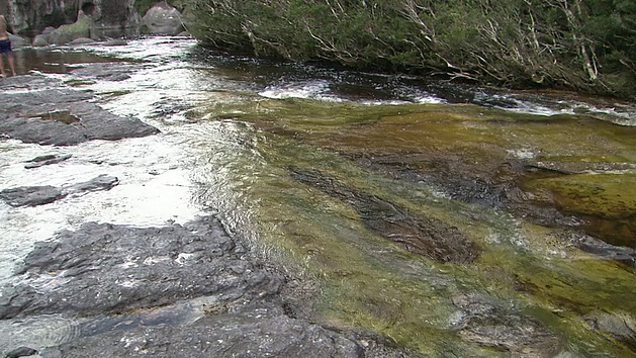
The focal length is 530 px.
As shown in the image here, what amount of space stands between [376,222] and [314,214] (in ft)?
1.79

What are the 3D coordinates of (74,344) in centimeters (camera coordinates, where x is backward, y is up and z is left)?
(-295, -91, 135)

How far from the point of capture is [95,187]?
5315 millimetres

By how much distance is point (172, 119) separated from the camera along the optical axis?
27.3 feet

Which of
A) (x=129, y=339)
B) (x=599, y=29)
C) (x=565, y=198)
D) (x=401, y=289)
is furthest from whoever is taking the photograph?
(x=599, y=29)

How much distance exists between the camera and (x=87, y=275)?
12.0ft

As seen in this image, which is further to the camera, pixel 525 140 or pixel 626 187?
pixel 525 140

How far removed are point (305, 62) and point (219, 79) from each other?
3.42 metres

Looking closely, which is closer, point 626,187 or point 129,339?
point 129,339

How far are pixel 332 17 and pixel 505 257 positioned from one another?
1030 centimetres

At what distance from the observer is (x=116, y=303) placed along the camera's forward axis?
3376 mm

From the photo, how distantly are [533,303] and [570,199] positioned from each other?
178 cm

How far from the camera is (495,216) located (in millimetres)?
4609

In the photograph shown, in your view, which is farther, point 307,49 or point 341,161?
point 307,49

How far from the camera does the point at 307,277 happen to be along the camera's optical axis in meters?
3.69

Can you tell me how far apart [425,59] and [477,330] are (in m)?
9.23

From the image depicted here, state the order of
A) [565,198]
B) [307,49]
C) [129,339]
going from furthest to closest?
[307,49], [565,198], [129,339]

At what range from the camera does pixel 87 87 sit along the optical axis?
11214 mm

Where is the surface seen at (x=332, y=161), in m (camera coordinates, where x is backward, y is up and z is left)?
(-6.09, 0.20, -0.16)

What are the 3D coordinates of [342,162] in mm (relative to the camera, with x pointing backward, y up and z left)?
(-6046, 190, -276)

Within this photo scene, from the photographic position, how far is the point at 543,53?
32.2 ft

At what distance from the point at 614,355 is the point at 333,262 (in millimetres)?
1833

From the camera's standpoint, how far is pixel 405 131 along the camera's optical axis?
23.7 feet
